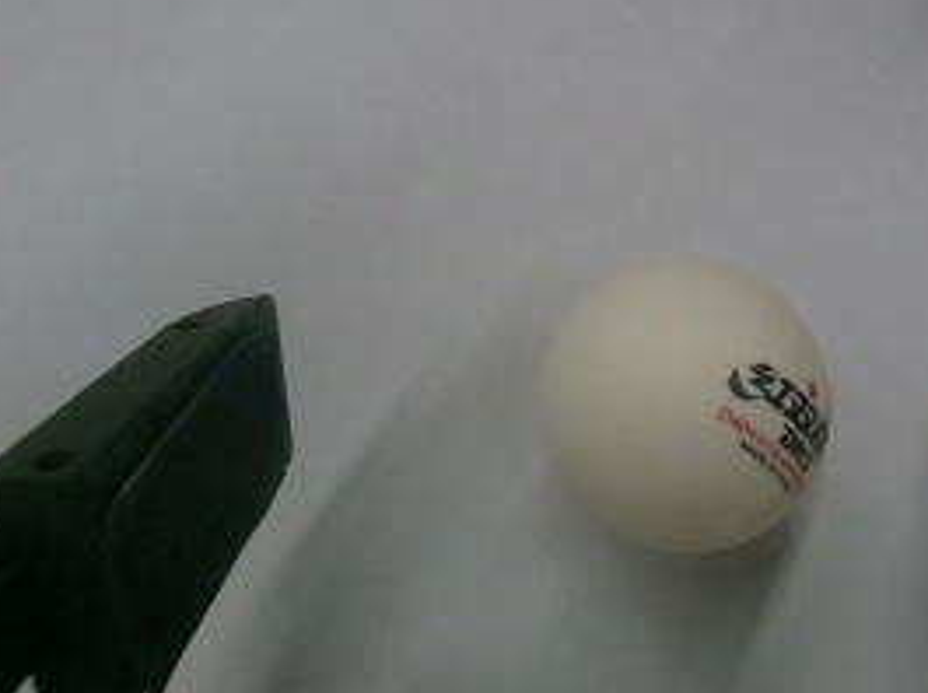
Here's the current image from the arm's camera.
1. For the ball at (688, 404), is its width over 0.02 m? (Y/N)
Y
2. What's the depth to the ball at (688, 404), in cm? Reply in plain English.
From where the picture was taken, the ball at (688, 404) is about 9.0 cm away.
